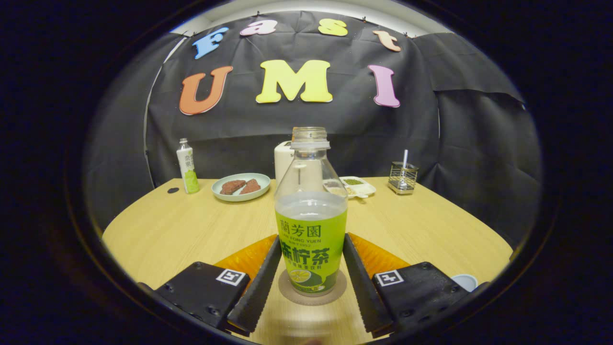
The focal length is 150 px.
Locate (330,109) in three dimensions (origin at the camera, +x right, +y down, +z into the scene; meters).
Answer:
(0.083, -0.330, 0.610)

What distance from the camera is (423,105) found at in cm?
63.0

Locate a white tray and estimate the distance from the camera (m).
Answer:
(359,188), 0.477 m

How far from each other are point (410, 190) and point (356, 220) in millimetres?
260

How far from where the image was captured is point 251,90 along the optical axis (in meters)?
0.55

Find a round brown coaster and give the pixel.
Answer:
[292, 296]

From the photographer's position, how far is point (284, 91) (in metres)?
0.57

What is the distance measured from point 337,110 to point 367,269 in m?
0.67

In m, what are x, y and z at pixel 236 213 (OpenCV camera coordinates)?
(-0.184, 0.106, 0.338)

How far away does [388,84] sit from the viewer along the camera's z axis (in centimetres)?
58.6

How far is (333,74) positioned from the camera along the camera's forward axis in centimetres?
56.2

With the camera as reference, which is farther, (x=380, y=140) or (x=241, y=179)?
(x=380, y=140)

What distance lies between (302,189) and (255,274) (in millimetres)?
79

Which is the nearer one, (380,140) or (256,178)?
(256,178)

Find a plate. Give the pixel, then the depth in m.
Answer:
(241,193), 0.418 m

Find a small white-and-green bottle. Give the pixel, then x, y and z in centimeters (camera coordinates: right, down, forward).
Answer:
(187, 166), at (-40.8, -3.5, 38.8)

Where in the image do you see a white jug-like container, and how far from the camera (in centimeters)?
(282, 160), 36.3 centimeters

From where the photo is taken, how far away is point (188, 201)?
365 millimetres

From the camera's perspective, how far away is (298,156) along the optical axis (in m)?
0.12

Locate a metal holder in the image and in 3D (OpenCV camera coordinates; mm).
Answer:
[403, 177], at (304, 7, 442)

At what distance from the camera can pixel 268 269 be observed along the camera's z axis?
88 millimetres

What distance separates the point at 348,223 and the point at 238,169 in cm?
53.9

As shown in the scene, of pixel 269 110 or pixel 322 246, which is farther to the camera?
pixel 269 110
